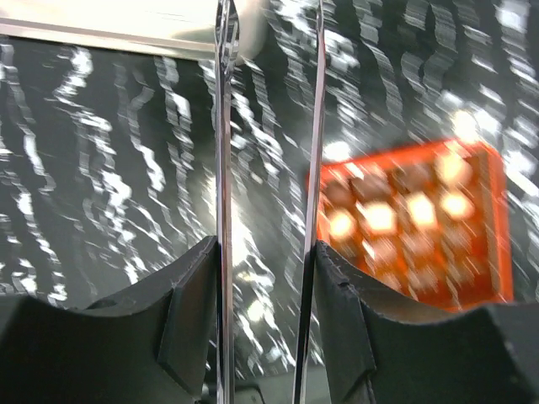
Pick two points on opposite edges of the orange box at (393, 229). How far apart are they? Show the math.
Physical size: about 19.6 cm
Opposite edges: (317, 236), (507, 221)
Size in pixels = sqrt((507 - 317)^2 + (236 - 221)^2) = 191 px
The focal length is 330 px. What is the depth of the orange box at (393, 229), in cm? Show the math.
Depth = focal length * physical size / size in pixels = 330 * 19.6 / 191 = 33.9 cm
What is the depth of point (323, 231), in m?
0.377
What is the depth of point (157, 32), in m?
0.366
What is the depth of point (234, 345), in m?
0.437
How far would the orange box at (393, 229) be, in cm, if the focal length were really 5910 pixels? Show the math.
Depth = focal length * physical size / size in pixels = 5910 * 19.6 / 191 = 606.5 cm
